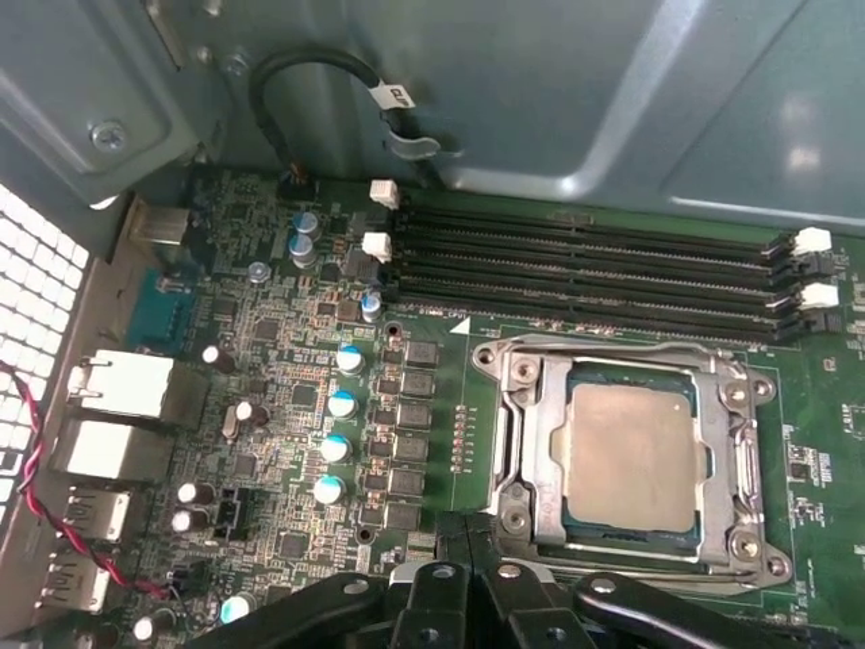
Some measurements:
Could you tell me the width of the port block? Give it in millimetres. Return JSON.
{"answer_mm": 17}
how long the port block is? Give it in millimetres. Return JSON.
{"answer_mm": 37}
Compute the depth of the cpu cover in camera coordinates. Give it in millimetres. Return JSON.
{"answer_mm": 166}
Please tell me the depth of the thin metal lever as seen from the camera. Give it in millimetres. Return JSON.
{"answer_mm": 160}
